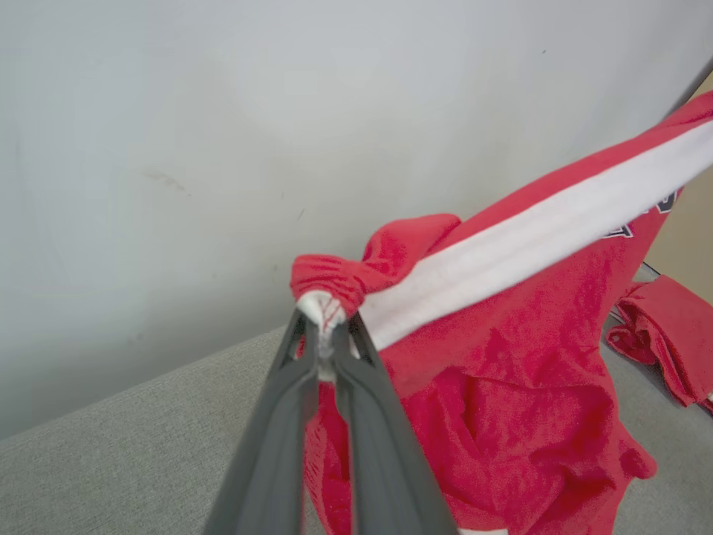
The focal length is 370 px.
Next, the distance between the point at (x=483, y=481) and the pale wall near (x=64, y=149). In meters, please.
0.372 meters.
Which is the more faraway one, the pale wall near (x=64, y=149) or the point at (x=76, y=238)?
The point at (x=76, y=238).
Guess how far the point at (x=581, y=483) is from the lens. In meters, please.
0.263 meters.
